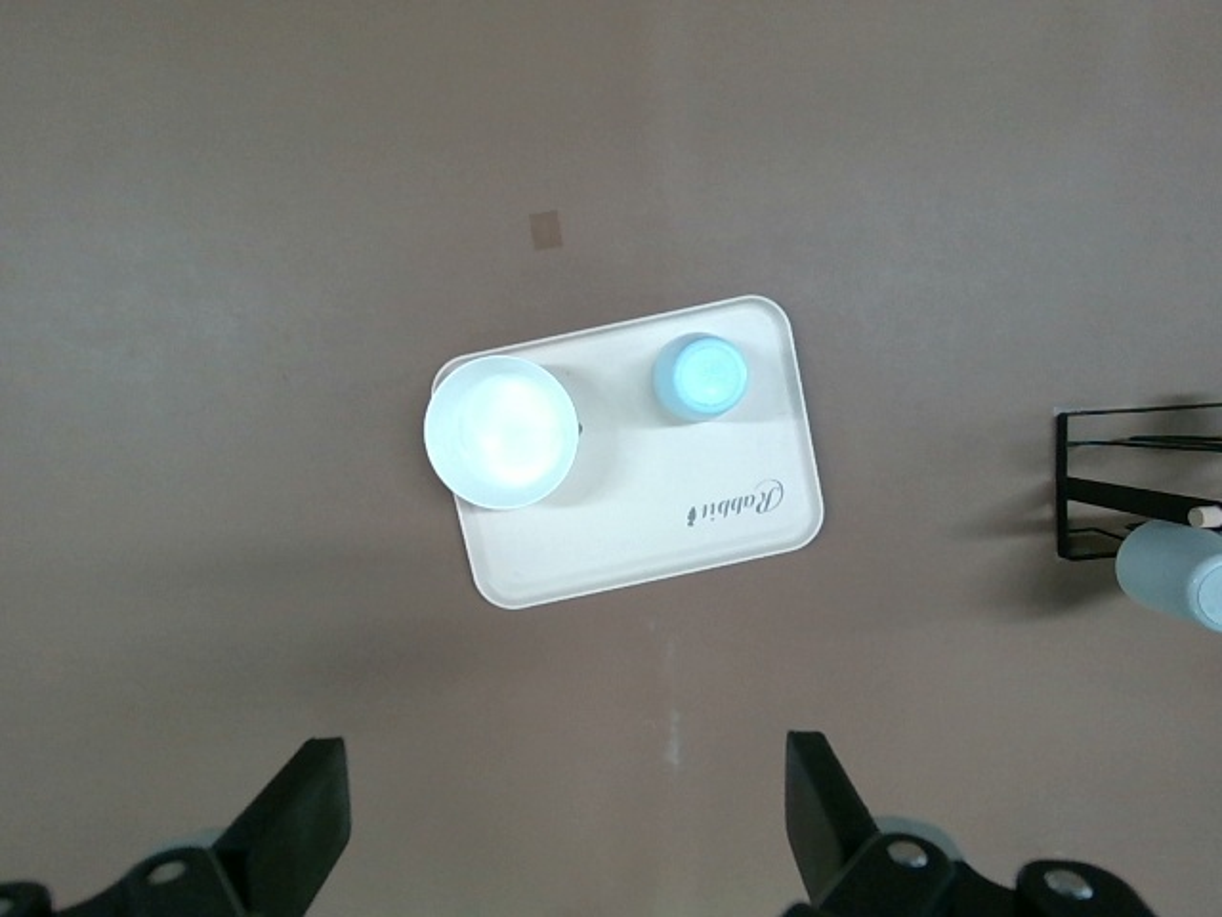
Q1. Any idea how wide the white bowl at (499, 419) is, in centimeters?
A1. 11.8

